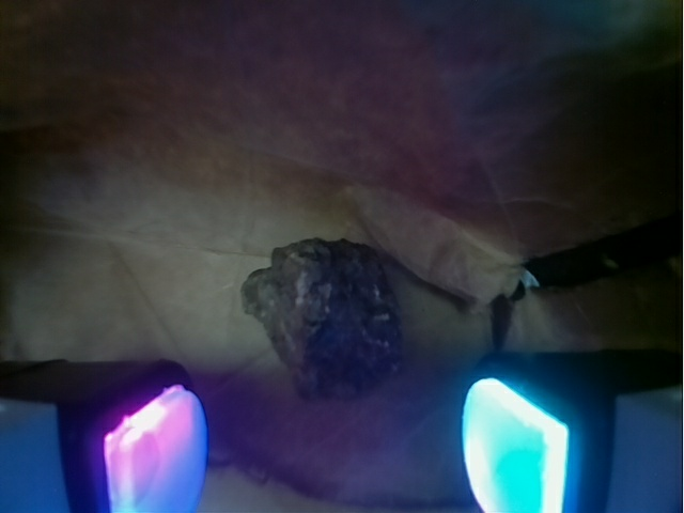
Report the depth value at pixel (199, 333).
Its depth is about 3.5 inches.

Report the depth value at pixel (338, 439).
Its depth is about 3.2 inches.

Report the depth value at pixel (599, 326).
Its depth is about 2.8 inches.

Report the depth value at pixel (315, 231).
Its depth is about 3.8 inches.

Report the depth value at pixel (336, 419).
Its depth is about 3.2 inches.

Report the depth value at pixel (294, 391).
Its depth is about 3.3 inches.

